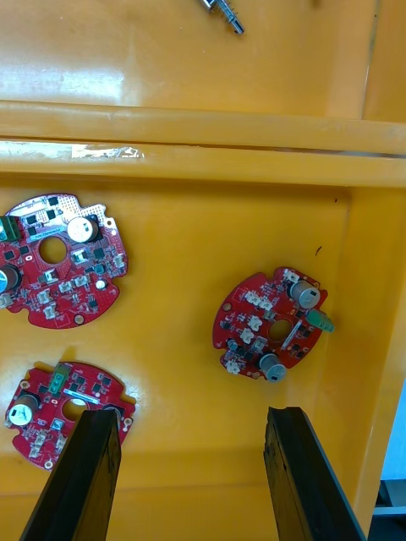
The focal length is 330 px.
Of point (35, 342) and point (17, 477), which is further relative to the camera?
point (17, 477)

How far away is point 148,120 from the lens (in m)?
0.154

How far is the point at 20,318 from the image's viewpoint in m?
0.240

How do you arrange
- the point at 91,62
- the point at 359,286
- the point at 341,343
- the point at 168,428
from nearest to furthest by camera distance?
the point at 91,62 < the point at 359,286 < the point at 341,343 < the point at 168,428

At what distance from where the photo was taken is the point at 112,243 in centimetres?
22.4

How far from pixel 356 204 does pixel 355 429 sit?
0.520 feet

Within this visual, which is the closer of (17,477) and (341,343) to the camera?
(341,343)

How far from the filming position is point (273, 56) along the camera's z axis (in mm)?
209

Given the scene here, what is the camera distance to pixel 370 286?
8.58 inches

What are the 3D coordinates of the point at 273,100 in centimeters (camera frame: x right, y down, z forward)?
(5.1, -10.6, 21.6)

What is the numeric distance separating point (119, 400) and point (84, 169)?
0.609ft

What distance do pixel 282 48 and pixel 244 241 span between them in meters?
0.126

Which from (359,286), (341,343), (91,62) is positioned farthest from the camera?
(341,343)

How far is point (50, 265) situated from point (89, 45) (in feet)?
0.458

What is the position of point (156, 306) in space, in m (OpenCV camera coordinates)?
(-0.029, 0.033, 0.247)

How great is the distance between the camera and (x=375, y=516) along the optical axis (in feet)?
0.989

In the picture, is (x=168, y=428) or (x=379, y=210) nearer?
(x=379, y=210)

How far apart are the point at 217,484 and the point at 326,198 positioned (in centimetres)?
26.7

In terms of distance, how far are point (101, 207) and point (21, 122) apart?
78 millimetres

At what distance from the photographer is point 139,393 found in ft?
0.873

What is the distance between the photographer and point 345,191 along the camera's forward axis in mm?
237

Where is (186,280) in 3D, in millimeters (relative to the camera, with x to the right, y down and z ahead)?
(-6, 13, 243)

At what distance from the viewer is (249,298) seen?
236 millimetres
